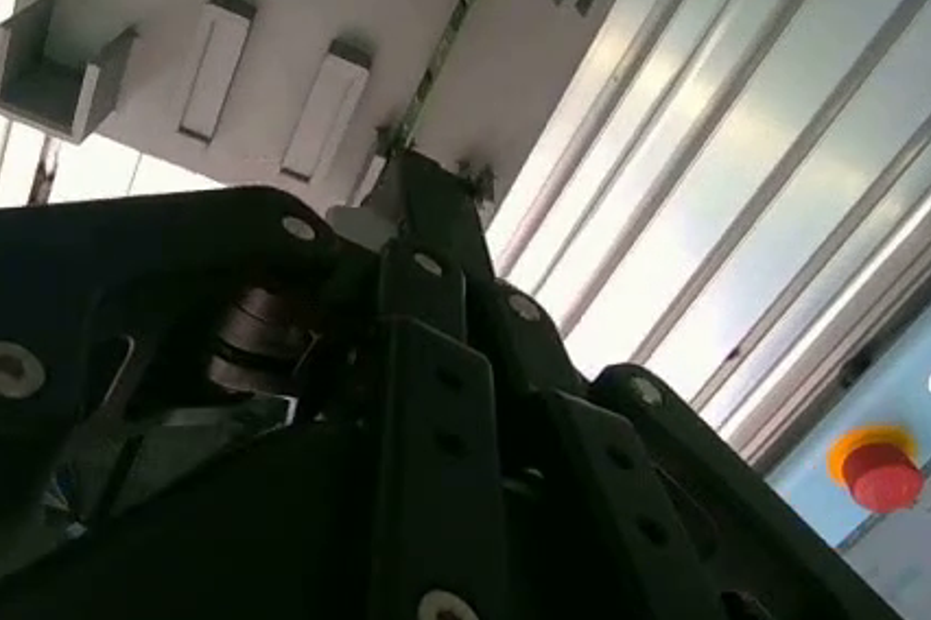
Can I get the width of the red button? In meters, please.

0.034 meters

